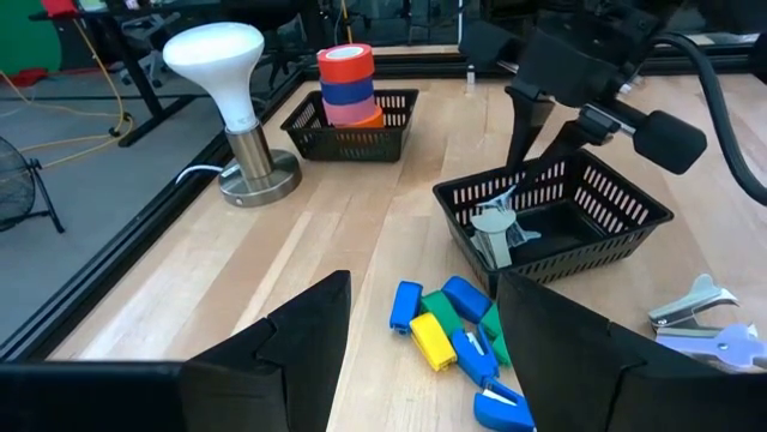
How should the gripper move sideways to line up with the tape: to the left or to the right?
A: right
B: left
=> B
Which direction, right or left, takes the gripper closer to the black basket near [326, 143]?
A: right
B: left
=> B
